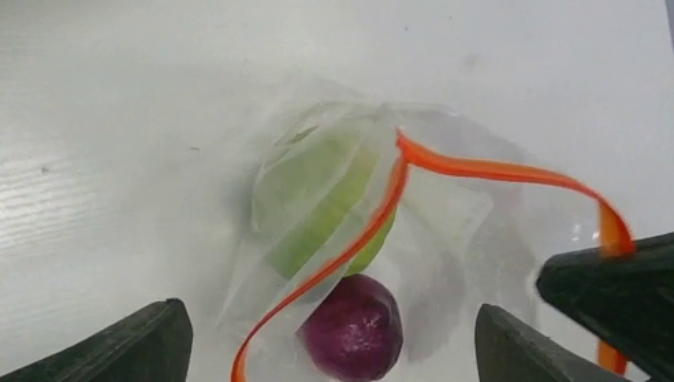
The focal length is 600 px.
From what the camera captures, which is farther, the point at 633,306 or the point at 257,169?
the point at 257,169

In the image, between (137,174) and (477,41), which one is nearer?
(137,174)

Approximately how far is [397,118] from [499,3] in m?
0.177

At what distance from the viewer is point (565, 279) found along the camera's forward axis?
0.193 meters

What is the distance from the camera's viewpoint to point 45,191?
0.351 meters

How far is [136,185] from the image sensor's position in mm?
377

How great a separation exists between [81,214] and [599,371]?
1.080ft

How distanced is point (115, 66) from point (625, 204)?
1.692 feet

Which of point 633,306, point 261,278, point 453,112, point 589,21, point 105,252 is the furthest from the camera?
point 589,21

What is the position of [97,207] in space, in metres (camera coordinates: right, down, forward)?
(-0.146, 0.011, 0.364)

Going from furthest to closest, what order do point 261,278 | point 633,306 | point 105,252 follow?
point 261,278 → point 105,252 → point 633,306

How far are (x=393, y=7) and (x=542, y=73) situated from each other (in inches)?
6.95

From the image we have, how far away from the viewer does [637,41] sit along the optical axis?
2.200 ft

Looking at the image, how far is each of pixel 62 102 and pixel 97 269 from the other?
0.334 feet

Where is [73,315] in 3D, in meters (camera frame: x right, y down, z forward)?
(-0.156, 0.074, 0.347)

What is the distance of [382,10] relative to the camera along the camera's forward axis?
49.4 cm

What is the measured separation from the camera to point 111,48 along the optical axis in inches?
15.04

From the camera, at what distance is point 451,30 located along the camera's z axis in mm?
530

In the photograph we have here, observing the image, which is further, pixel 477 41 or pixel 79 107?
pixel 477 41

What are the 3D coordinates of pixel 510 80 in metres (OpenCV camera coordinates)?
(0.162, -0.102, 0.559)

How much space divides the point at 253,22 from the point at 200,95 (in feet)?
0.229

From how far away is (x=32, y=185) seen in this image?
0.347 m

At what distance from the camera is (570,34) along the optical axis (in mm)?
612
